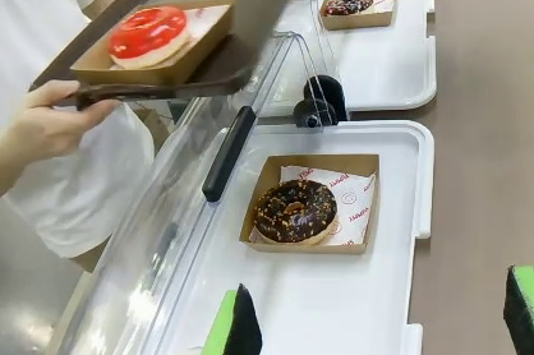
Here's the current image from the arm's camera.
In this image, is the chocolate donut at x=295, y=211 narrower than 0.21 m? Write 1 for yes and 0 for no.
1

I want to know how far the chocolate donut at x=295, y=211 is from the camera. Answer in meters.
0.510 m.

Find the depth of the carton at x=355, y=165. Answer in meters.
Approximately 0.557 m.

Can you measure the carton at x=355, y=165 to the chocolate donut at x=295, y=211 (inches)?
Close to 3.8 in.

